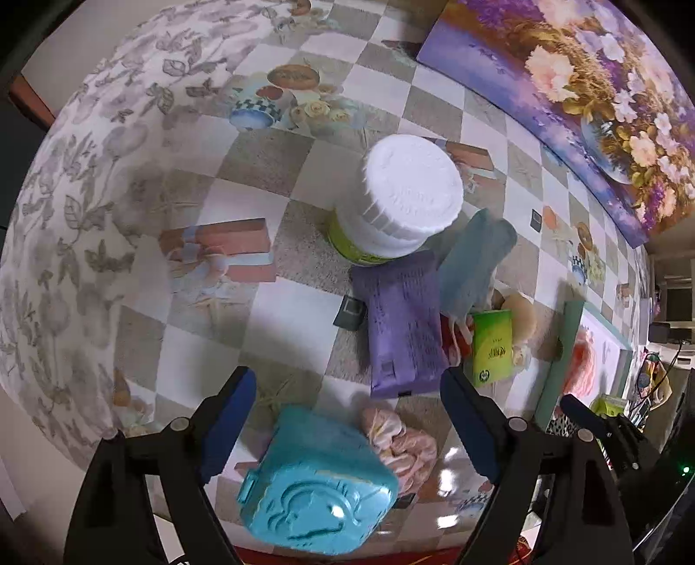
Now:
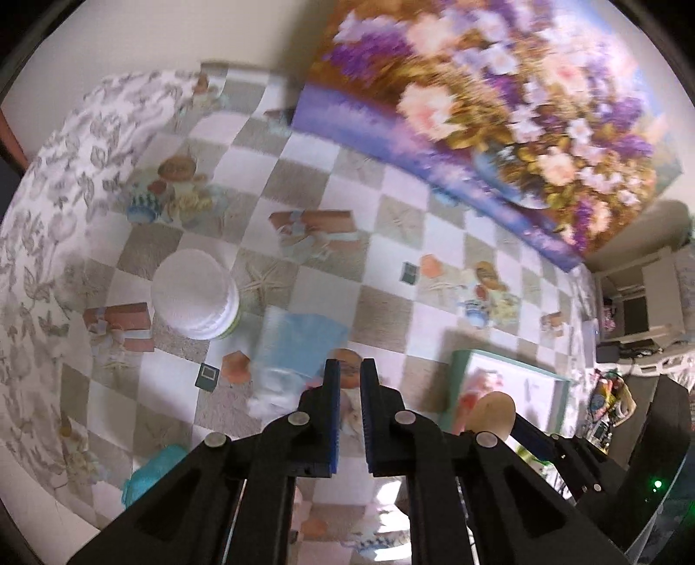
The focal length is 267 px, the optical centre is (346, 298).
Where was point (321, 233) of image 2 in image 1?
[465, 165]
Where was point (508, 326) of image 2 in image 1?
[597, 287]
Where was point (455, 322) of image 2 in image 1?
[566, 274]
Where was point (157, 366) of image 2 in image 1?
[279, 300]
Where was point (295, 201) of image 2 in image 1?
[437, 130]
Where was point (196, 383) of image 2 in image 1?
[336, 321]
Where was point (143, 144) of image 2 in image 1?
[240, 54]
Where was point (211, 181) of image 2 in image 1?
[341, 94]
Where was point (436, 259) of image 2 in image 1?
[553, 212]
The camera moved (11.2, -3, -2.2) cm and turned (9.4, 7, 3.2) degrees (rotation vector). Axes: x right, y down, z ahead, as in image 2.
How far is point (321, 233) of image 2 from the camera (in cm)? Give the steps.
Match in image 1: (465, 165)
Lens distortion: too large to triangulate
Depth ≈ 28.2 cm
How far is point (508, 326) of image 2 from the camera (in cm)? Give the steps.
Match in image 1: (597, 287)
Lens distortion: too large to triangulate
Depth ≈ 34.4 cm
